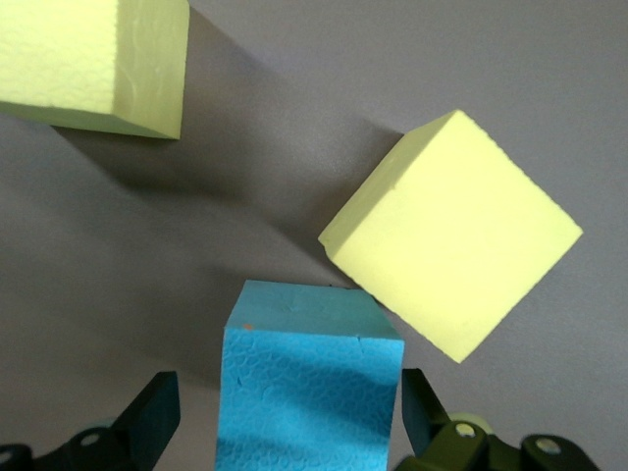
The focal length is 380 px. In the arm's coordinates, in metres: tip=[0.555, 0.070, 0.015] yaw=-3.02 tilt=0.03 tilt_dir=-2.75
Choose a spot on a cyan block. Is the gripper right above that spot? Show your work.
Cyan block: pixel (309, 388)
Where the gripper would land: (291, 375)
Error right in the image ≈ 0.007 m
Error up in the image ≈ 0.016 m (measured parallel to the ground, though from here the point appears below the landing spot)
Image right, in the arm's axes = (cos(yaw), sin(yaw)) = (cos(-3.02), sin(-3.02)) = (-0.993, -0.121)
Image up, in the arm's axes = (-sin(yaw), cos(yaw)) = (0.121, -0.993)
Move = error right · image right + error up · image up = 0.007 · (-0.993, -0.121) + 0.016 · (0.121, -0.993) = (-0.005, -0.017) m
Target = tip + move = (0.555, 0.070) + (-0.005, -0.017) = (0.550, 0.053) m
Distance to move = √((-0.005)² + (-0.017)²) = 0.018 m
Lined up (within 0.02 m)? 0.018 < 0.02, so yes
